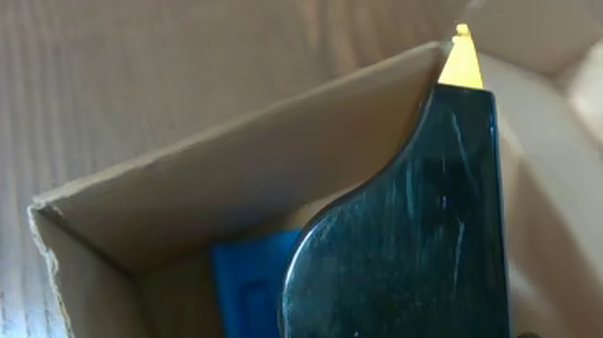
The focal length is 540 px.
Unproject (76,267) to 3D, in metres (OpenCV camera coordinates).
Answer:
(-0.066, 0.030, 0.171)

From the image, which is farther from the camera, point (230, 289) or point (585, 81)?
point (585, 81)

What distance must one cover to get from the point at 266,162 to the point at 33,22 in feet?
0.58

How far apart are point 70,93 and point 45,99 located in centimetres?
1.1

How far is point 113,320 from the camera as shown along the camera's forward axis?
0.19m

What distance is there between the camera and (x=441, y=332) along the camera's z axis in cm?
7.9

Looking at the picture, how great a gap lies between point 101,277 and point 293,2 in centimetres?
18.5

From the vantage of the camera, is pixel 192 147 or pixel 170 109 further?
pixel 170 109

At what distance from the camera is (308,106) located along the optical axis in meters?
0.17

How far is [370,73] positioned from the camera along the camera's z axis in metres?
0.17

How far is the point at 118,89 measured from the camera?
0.28 metres

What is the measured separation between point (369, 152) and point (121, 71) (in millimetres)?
140

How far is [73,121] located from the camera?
0.904ft

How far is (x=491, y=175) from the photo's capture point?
0.08 m

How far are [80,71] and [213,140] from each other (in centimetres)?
15.4

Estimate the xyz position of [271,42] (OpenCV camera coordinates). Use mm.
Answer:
(-15, -69, 297)

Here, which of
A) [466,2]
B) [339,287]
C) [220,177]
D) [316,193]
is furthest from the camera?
[466,2]

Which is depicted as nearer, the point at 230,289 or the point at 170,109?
the point at 230,289

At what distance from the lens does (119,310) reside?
20.0cm

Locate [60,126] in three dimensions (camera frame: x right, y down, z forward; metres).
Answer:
(-0.113, -0.020, 0.274)

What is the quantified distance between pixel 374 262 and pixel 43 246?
10.3 cm

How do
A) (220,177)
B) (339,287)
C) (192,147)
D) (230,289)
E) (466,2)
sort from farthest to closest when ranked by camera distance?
(466,2) > (230,289) > (220,177) > (192,147) > (339,287)

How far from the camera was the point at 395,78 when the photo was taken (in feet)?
0.57
